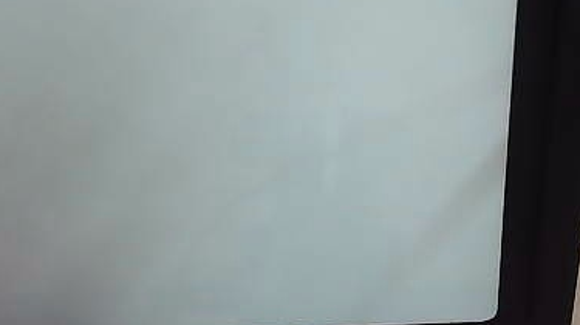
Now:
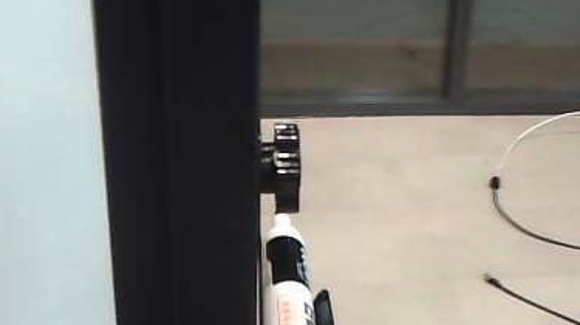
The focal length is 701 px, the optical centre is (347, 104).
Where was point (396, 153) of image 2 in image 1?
hidden
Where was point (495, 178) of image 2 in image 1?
out of view
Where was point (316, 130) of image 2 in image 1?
hidden
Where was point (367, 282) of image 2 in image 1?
hidden
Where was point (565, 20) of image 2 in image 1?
out of view
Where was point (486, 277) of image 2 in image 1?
out of view
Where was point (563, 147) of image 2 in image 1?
out of view
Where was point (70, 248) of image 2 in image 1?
out of view
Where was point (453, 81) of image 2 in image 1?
out of view
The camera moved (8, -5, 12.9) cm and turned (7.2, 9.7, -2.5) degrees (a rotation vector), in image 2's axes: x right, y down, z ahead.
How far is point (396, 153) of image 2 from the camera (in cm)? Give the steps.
In image 1: hidden, so can't triangulate
Depth by eye ≈ 216.9 cm
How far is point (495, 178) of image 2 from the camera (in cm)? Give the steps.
In image 1: out of view, so can't triangulate
Depth by eye ≈ 205.0 cm
